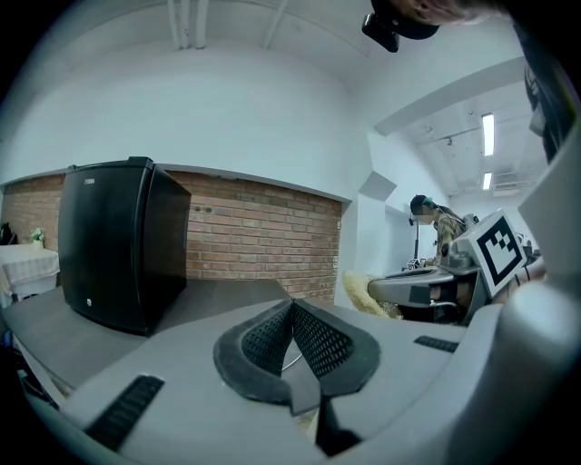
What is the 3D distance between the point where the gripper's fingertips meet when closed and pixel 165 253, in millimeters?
513

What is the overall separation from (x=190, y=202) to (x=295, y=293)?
0.936 m

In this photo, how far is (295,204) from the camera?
1038 millimetres

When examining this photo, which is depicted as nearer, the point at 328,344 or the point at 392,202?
the point at 328,344

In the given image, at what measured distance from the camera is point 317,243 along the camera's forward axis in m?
1.107

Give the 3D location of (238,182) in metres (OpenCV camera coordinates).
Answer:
(-0.360, -0.334, 0.870)

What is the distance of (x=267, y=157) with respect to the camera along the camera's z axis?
0.806m

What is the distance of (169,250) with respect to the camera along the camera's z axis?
397 millimetres

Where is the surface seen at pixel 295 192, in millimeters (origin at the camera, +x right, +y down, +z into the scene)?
(33, -296, 1040)

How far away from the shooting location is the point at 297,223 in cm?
103.9

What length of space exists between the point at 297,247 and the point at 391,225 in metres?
1.147

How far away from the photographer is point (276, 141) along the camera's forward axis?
830 mm

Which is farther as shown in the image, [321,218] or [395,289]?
[321,218]

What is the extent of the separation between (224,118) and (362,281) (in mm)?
1093

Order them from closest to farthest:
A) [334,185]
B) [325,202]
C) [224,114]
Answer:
[224,114]
[334,185]
[325,202]

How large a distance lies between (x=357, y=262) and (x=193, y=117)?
5.144 ft

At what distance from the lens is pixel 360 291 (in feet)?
0.478

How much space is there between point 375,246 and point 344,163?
2.599 feet

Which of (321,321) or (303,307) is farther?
(303,307)

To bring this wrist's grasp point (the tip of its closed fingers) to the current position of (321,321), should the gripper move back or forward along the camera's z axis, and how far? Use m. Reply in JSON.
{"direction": "back", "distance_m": 0.042}

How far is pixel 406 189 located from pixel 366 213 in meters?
1.156

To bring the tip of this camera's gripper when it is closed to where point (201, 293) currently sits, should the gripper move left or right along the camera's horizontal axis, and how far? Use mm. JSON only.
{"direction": "left", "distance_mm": 447}

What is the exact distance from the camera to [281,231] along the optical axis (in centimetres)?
98.8

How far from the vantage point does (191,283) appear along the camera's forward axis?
0.653 m

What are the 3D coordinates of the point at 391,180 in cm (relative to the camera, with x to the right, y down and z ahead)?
(90.6, -45.9, 103.1)

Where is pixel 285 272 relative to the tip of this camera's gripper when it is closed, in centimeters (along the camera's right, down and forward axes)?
(-5.0, 25.8, 88.0)

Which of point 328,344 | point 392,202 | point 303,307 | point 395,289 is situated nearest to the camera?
point 328,344
